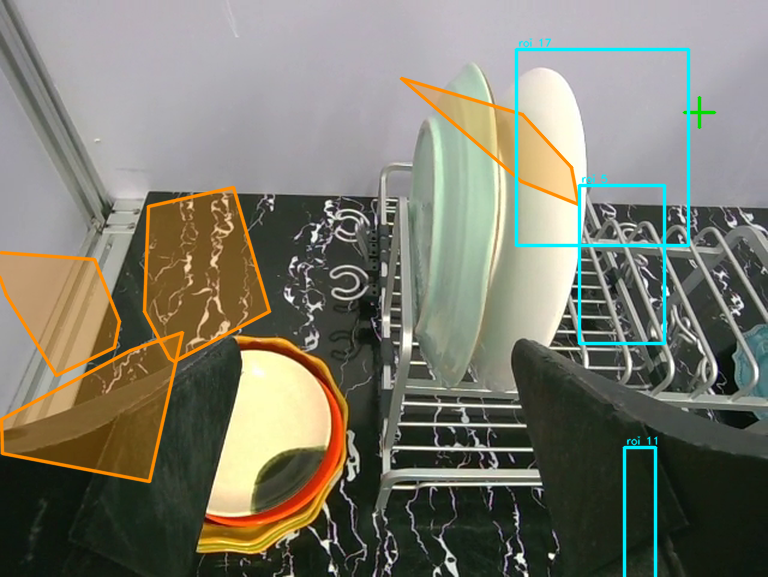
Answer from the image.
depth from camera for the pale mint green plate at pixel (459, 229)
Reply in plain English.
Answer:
Its depth is about 235 millimeters.
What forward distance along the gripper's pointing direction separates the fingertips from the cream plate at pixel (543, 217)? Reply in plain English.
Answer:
Around 85 millimeters forward.
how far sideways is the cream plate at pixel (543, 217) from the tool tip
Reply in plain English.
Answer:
74 millimeters to the right, more or less.
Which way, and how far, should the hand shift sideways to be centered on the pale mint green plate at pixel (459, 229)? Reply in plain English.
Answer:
38 millimeters to the right, more or less.
